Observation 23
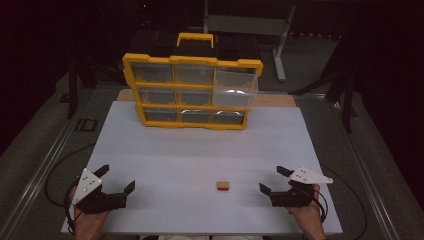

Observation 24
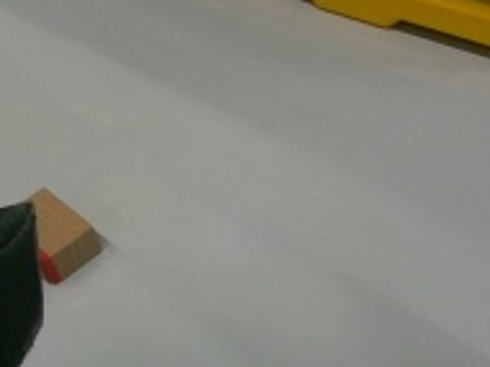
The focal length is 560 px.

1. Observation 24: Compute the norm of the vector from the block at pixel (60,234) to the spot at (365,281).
approximately 11.6 centimetres
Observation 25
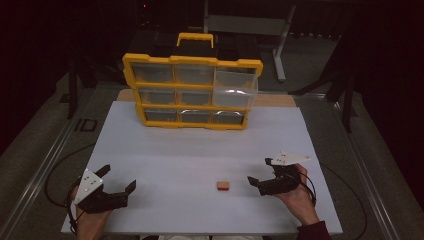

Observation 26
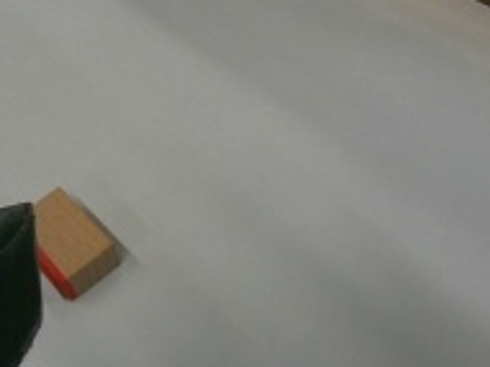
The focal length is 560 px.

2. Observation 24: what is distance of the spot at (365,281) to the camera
approximately 20.5 centimetres
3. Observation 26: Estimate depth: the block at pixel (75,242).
approximately 19.4 centimetres
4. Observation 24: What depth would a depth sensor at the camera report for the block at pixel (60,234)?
approximately 21.0 centimetres
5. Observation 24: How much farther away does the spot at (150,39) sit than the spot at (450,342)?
approximately 16.0 centimetres
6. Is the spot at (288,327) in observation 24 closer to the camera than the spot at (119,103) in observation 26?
yes
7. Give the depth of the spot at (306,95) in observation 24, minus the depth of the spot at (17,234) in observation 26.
21.3 centimetres
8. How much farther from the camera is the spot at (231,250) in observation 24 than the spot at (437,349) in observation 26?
3.5 centimetres
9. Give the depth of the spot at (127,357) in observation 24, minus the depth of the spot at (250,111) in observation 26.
-6.2 centimetres
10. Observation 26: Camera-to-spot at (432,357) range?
approximately 18.3 centimetres
